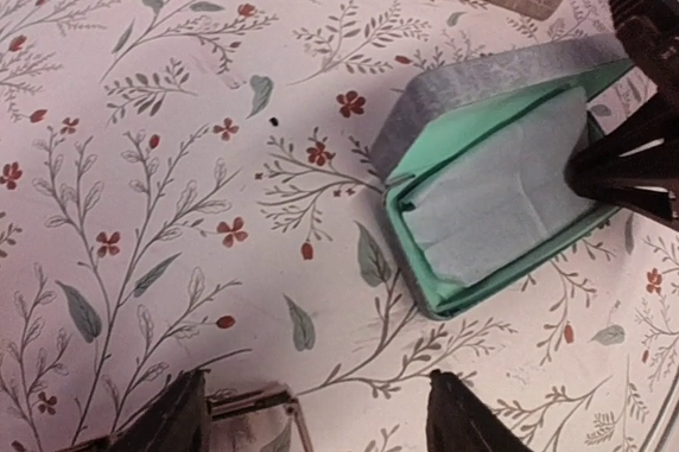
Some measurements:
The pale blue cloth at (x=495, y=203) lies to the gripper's right.
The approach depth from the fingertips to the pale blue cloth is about 4.4 inches.
